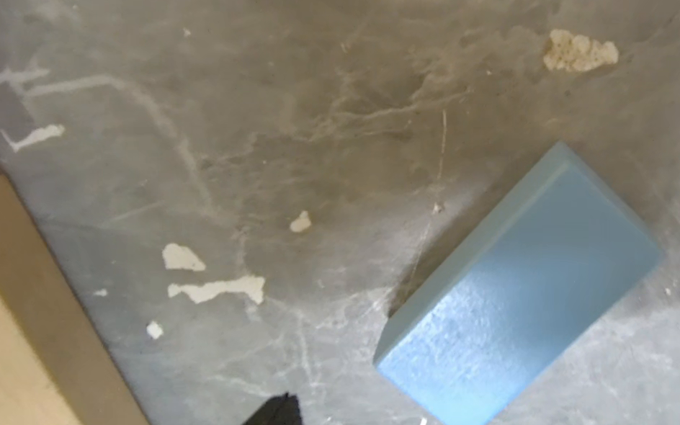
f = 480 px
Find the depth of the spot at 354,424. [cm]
In this image, the depth of the spot at 354,424 is roughly 13.9 cm.
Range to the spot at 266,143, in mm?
Relative to the camera, the spot at 266,143 sits at a depth of 116 mm.
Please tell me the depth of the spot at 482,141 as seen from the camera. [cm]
The camera sees the spot at 482,141 at a depth of 10.1 cm.
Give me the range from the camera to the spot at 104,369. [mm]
The z-distance from the camera to the spot at 104,369 is 146 mm.
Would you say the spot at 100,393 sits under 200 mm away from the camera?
yes
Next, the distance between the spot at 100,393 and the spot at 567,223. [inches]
The spot at 100,393 and the spot at 567,223 are 4.6 in apart.
